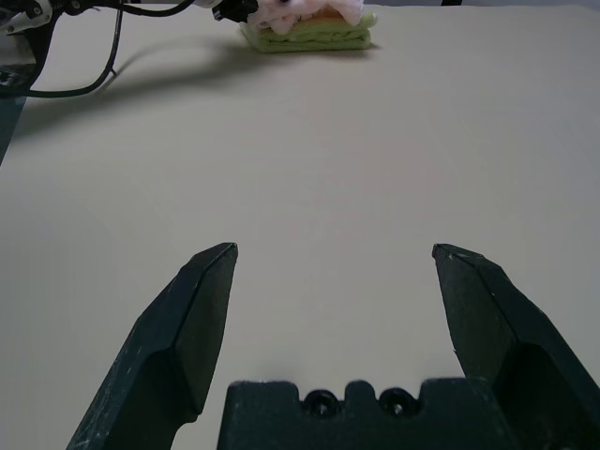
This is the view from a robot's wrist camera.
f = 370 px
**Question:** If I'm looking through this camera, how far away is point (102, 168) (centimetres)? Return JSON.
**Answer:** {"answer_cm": 26.3}

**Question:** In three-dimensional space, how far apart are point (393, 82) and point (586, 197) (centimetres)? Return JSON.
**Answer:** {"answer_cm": 23.8}

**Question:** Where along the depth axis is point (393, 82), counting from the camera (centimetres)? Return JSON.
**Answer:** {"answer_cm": 43.6}

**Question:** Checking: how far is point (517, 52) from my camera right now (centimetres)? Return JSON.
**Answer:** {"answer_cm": 58.7}

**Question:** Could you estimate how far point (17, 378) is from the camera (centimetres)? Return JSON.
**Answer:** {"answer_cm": 15.1}

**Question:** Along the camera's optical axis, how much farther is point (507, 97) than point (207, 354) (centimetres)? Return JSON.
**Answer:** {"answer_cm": 34.0}

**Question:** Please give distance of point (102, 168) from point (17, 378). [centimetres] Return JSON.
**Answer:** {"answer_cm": 15.6}

